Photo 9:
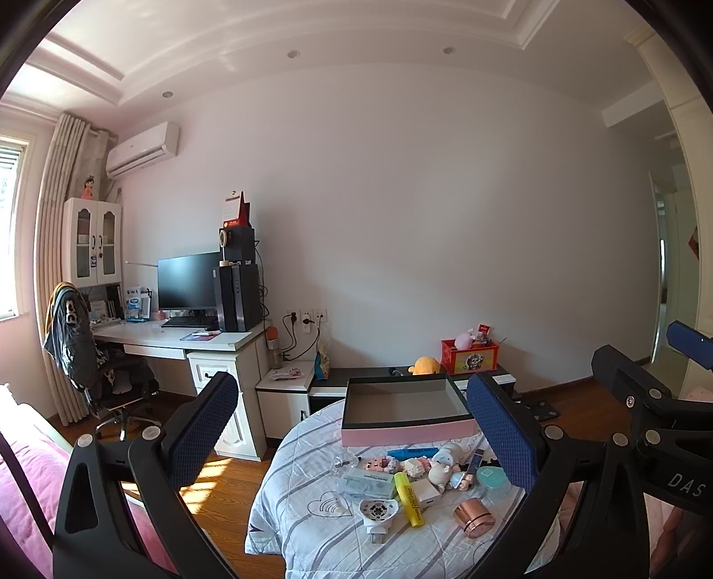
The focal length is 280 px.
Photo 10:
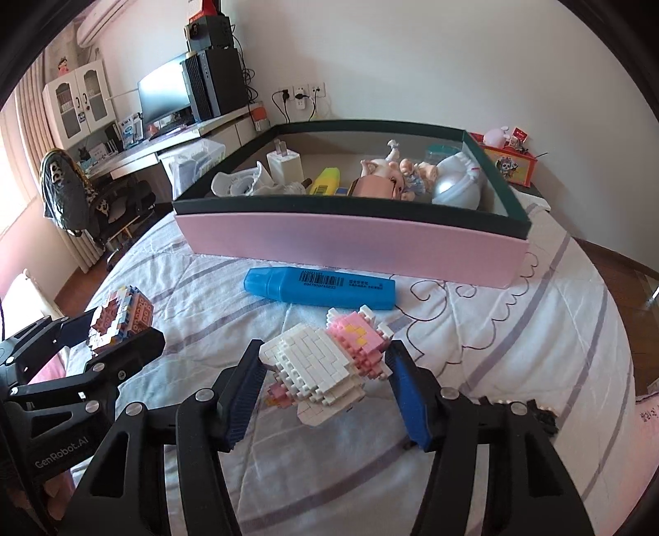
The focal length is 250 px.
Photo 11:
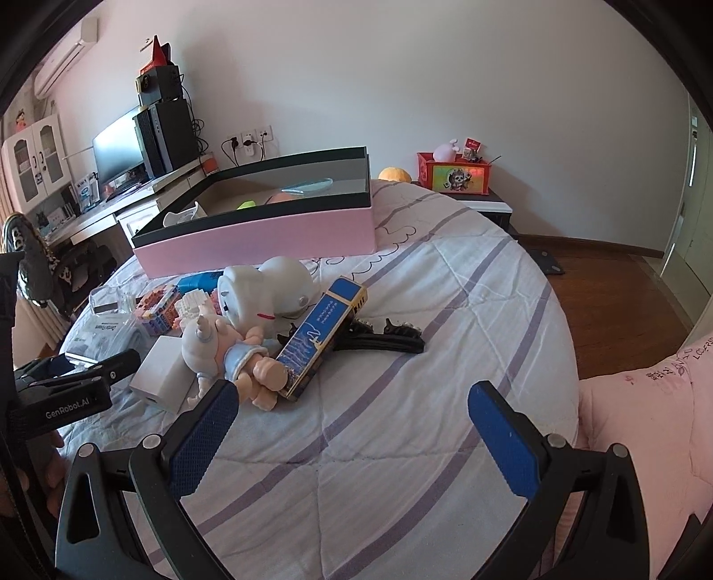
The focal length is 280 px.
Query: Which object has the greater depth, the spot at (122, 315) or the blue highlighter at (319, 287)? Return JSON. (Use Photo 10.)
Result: {"value": "blue highlighter at (319, 287)"}
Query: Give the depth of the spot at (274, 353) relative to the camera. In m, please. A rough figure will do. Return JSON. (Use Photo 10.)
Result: {"value_m": 0.1}
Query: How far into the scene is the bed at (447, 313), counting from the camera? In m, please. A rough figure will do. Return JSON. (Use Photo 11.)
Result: {"value_m": 0.2}
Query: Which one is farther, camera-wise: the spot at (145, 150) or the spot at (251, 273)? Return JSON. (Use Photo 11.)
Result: {"value": "spot at (145, 150)"}
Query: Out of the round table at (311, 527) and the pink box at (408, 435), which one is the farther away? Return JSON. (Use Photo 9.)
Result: {"value": "pink box"}
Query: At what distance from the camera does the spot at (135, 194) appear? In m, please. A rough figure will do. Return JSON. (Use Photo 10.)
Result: {"value_m": 1.2}
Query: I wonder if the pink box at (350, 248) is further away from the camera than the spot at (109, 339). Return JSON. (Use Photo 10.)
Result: {"value": true}
